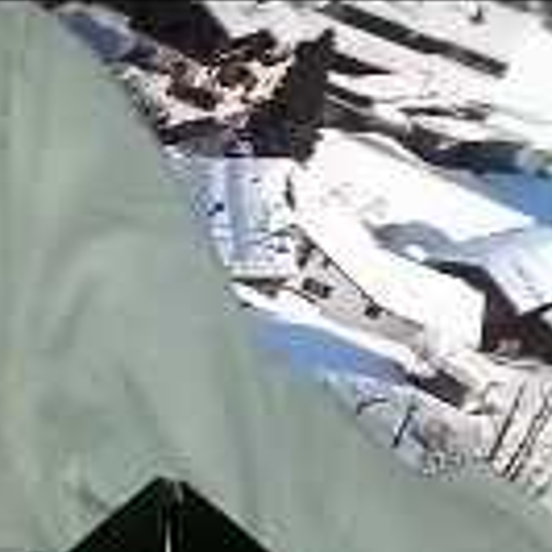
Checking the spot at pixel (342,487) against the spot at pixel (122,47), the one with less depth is the spot at pixel (342,487).
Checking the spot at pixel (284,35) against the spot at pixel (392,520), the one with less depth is the spot at pixel (392,520).
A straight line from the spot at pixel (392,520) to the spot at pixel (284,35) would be 8.1 in long.
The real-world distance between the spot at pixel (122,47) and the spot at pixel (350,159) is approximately 4.5 in.
